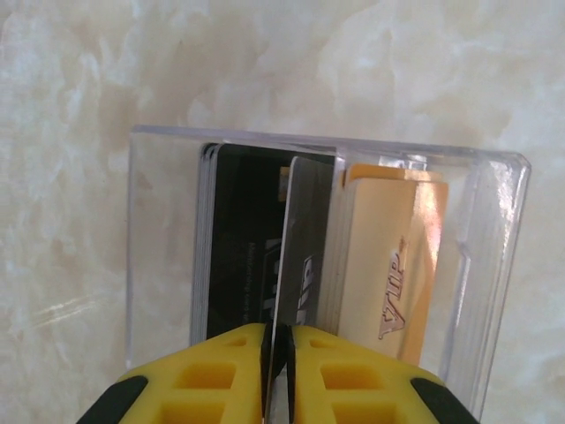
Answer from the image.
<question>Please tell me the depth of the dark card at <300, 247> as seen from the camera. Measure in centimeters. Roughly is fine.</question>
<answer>About 9 centimeters</answer>
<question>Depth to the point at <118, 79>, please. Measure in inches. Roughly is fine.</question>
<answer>About 8 inches</answer>
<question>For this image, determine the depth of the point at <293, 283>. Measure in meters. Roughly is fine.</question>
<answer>About 0.09 meters</answer>
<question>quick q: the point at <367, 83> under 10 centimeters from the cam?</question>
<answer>Nope</answer>
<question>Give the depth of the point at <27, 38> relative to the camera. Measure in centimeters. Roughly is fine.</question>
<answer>About 23 centimeters</answer>
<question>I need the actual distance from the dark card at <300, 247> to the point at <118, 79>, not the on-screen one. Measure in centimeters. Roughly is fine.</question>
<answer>About 17 centimeters</answer>
